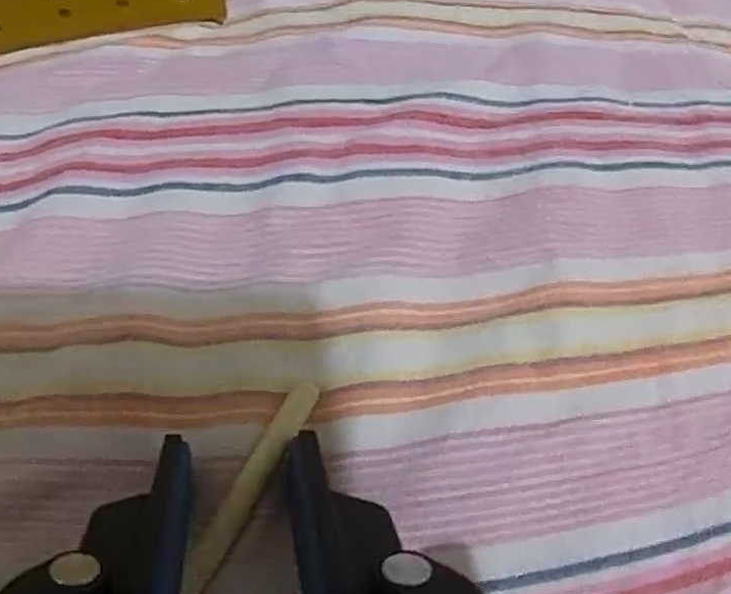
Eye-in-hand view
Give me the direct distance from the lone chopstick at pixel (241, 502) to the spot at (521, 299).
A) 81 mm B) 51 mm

A) 81 mm

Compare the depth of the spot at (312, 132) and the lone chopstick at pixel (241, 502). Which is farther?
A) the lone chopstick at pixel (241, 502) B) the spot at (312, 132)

B) the spot at (312, 132)

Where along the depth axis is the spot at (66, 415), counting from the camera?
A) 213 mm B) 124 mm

B) 124 mm

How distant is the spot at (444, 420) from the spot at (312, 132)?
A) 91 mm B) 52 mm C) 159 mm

A) 91 mm

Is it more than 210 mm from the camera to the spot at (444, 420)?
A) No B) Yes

A) No

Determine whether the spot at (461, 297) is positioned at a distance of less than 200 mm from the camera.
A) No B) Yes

B) Yes

